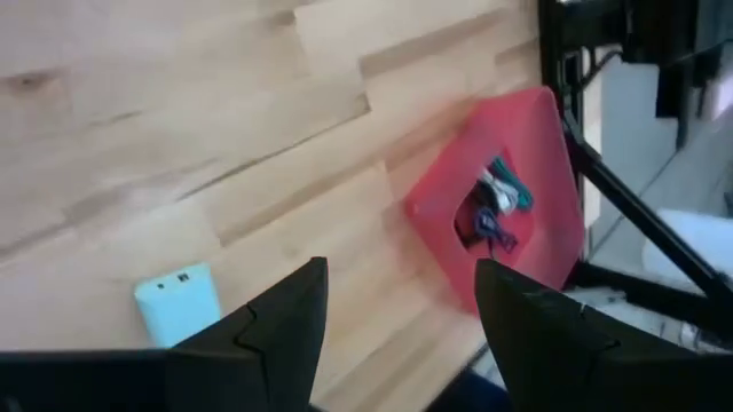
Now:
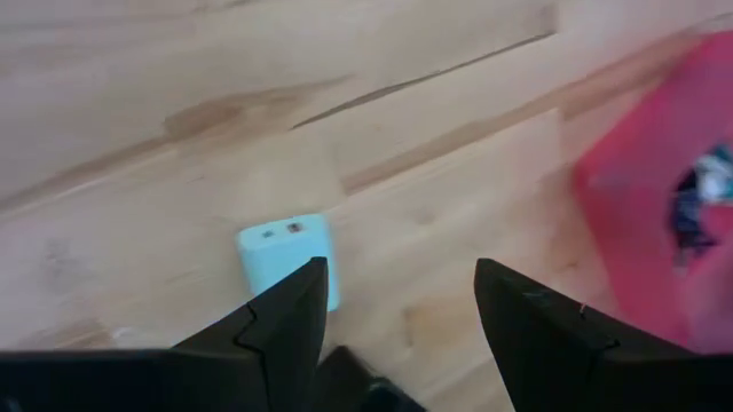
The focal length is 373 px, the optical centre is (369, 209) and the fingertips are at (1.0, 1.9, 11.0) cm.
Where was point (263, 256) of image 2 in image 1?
[158, 305]
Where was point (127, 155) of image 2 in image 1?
[29, 240]
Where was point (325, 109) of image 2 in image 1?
[198, 185]
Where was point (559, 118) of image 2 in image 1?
[384, 170]
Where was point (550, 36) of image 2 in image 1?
[368, 112]
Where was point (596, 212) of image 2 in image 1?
[426, 231]
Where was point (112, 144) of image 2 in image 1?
[15, 234]
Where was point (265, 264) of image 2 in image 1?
[160, 311]
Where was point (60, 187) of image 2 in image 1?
out of view
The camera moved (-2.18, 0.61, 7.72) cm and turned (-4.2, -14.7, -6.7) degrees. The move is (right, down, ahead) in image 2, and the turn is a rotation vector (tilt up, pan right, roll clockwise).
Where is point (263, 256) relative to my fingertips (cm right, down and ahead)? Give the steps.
Match in image 1: (158, 305)
Lens distortion: small
Without the rotation = (158, 305) rotated by (4.2, 14.7, 6.7) degrees = (265, 251)
Shift in y = 251 - 256 = -5 px, too small to triangulate
Estimated depth ~ 17.1 cm
Right of the camera = (x - centre x) * depth / focal length = (263 - 369) * 17.1 / 373 = -4.9 cm
Down from the camera = (y - centre y) * depth / focal length = (256 - 209) * 17.1 / 373 = 2.2 cm
From the fingertips = (right, down, depth) - fingertips = (-4.9, 2.2, 17.1) - (1.0, 1.9, 11.0) = (-5.9, 0.3, 6.1) cm
Would the fingertips close on that exact spot? no
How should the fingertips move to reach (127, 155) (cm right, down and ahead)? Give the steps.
Match in image 1: (29, 240)
Lens distortion: small
Without the rotation = (29, 240) rotated by (4.2, 14.7, 6.7) degrees = (174, 181)
Shift in x = 174 - 127 = 47 px
Pixels from centre = 174 - 369 = -195 px
Depth = (focal length * move right - pixels from centre * move ahead) / shift = (373 * (-2.18) - (-195) * 7.72) / 47 = (-813.14 - (-1505.4)) / 47 = 692.26 / 47 = 14.7 cm
Right of the camera = (x - centre x) * depth / focal length = (127 - 369) * 14.7 / 373 = -9.5 cm
Down from the camera = (y - centre y) * depth / focal length = (155 - 209) * 14.7 / 373 = -2.1 cm
From the fingertips = (right, down, depth) - fingertips = (-9.5, -2.1, 14.7) - (1.0, 1.9, 11.0) = (-10.5, -4.0, 3.7) cm
Would the fingertips close on that exact spot? no
